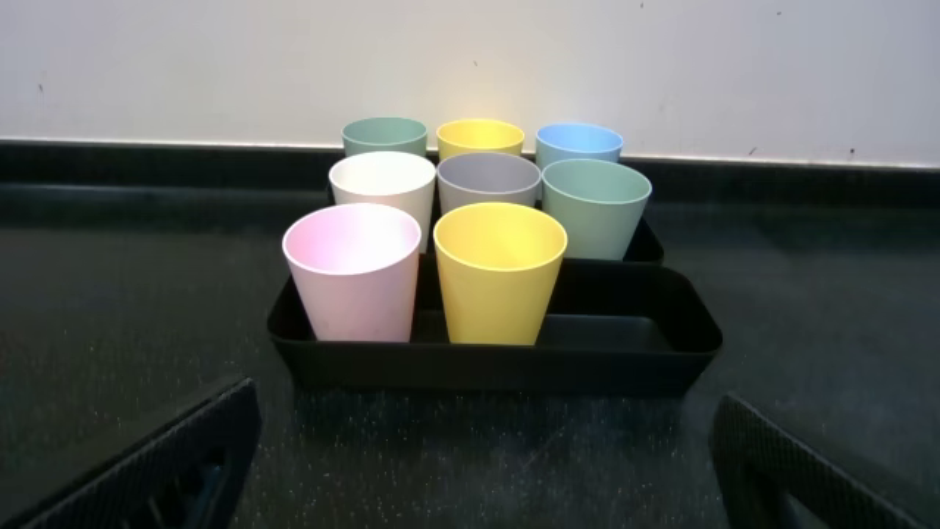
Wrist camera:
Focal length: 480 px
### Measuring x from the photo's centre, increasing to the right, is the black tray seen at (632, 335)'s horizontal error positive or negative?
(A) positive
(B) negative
(A) positive

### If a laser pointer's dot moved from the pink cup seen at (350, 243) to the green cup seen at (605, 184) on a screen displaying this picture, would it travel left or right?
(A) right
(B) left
(A) right

